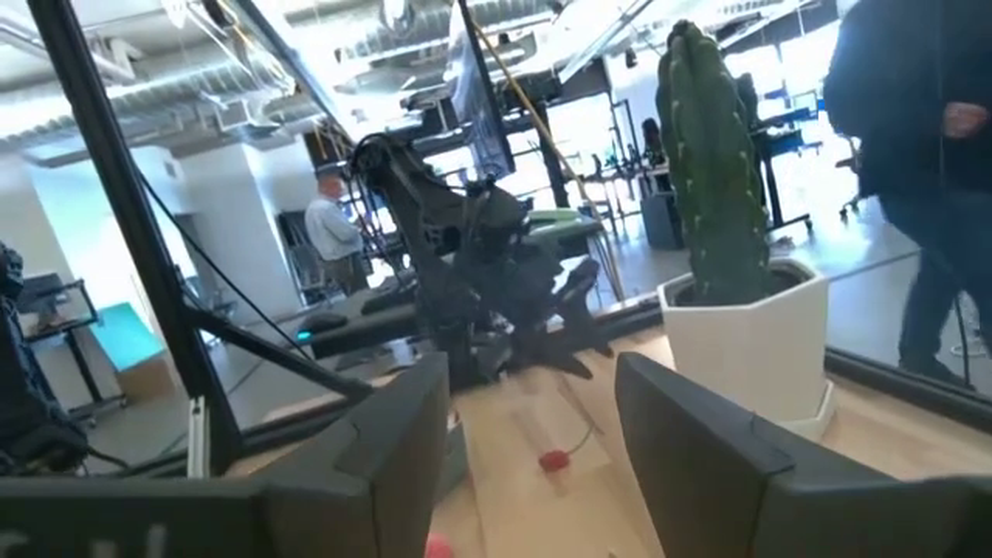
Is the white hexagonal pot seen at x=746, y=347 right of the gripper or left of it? right
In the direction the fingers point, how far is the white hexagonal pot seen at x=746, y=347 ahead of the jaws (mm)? 261 mm
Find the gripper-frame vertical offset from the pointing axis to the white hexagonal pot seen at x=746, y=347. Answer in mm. 134 mm down
